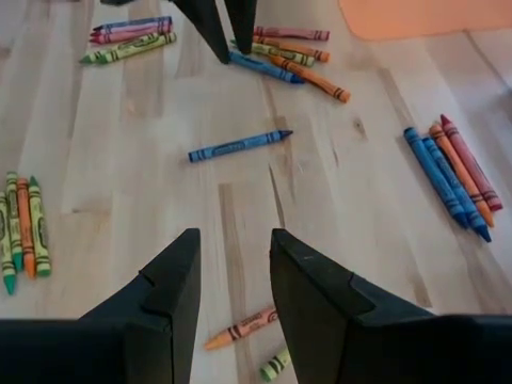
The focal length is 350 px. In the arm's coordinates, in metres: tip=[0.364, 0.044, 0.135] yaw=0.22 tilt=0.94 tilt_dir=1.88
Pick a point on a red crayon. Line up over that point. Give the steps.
Red crayon: at (461, 148)
Spot straight below the gripper: (252, 332)
Gap right in the picture: about 0.173 m
Gap up in the picture: about 0.132 m
Picture right, in the arm's axes = (cos(yaw), sin(yaw)) = (cos(0.22), sin(0.22)) = (0.976, 0.218)
Picture up, in the arm's axes = (-sin(yaw), cos(yaw)) = (-0.218, 0.976)
Move = gap right * picture right + gap up * picture up = 0.173 * (0.976, 0.218) + 0.132 * (-0.218, 0.976) = (0.140, 0.167) m
Goal = tip + move = (0.364, 0.044) + (0.140, 0.167) = (0.504, 0.211) m
Length of the move = sqrt(0.140^2 + 0.167^2) = 0.218 m
Lined up already (within 0.02 m)? 0.218 >= 0.02, so no
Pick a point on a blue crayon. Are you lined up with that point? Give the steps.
Blue crayon: at (442, 188)
Spot straight below the gripper: (252, 332)
Gap right in the picture: about 0.148 m
Gap up in the picture: about 0.099 m
Picture right, in the arm's axes = (cos(yaw), sin(yaw)) = (cos(0.22), sin(0.22)) = (0.976, 0.218)
Picture up, in the arm's axes = (-sin(yaw), cos(yaw)) = (-0.218, 0.976)
Move = gap right * picture right + gap up * picture up = 0.148 * (0.976, 0.218) + 0.099 * (-0.218, 0.976) = (0.123, 0.129) m
Goal = tip + move = (0.364, 0.044) + (0.123, 0.129) = (0.487, 0.173) m
Length of the move = sqrt(0.123^2 + 0.129^2) = 0.178 m
Lined up (within 0.02 m)? 0.178 >= 0.02, so no
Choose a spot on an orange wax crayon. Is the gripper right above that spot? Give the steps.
Orange wax crayon: at (337, 92)
Spot straight below the gripper: (252, 332)
Gap right in the picture: about 0.089 m
Gap up in the picture: about 0.202 m
Picture right, in the arm's axes = (cos(yaw), sin(yaw)) = (cos(0.22), sin(0.22)) = (0.976, 0.218)
Picture up, in the arm's axes = (-sin(yaw), cos(yaw)) = (-0.218, 0.976)
Move = gap right * picture right + gap up * picture up = 0.089 * (0.976, 0.218) + 0.202 * (-0.218, 0.976) = (0.043, 0.217) m
Goal = tip + move = (0.364, 0.044) + (0.043, 0.217) = (0.407, 0.261) m
Length of the move = sqrt(0.043^2 + 0.217^2) = 0.221 m
Lined up (within 0.02 m)? 0.221 >= 0.02, so no
